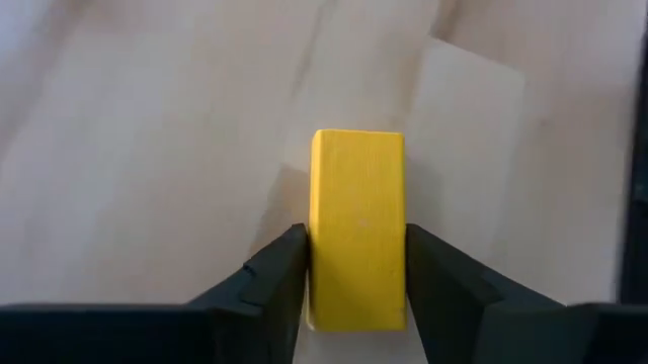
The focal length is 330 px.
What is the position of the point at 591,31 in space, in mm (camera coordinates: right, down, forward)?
(96, -55, 117)

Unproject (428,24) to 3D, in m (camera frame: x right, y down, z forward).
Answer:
(0.035, -0.054, 0.111)

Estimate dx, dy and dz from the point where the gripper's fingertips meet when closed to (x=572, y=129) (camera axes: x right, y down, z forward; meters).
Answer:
(0.074, -0.038, 0.001)

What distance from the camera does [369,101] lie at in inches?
4.10

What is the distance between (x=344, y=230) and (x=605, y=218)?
0.289 ft

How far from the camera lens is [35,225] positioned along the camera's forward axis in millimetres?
89

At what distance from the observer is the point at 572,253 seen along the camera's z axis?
4.08 inches

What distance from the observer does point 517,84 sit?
0.111 meters

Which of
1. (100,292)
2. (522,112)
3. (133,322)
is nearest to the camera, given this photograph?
(133,322)

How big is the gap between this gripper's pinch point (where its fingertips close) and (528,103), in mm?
75

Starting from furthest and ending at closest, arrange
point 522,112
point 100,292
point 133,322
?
point 522,112
point 100,292
point 133,322

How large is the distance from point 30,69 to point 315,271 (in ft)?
0.333

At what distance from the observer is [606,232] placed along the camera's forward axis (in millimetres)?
106

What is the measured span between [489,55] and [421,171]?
49mm

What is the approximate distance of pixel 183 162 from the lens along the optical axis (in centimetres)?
9.5

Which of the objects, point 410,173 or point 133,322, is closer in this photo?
point 133,322

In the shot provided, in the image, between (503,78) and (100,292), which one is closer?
(100,292)

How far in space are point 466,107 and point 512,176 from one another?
0.027 m

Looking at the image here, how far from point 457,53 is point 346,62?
0.038 m

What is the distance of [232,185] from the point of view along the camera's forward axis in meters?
0.096

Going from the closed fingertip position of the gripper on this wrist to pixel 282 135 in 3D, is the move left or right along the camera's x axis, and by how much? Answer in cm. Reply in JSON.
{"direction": "left", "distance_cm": 2.3}

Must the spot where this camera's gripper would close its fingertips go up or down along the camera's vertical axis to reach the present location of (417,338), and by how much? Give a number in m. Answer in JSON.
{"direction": "down", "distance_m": 0.026}

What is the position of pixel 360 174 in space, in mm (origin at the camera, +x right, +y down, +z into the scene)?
(10, -3, 94)

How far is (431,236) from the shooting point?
9.2 centimetres

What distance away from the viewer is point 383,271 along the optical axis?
0.299ft

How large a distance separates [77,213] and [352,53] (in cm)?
9.4

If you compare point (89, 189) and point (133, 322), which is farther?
point (89, 189)
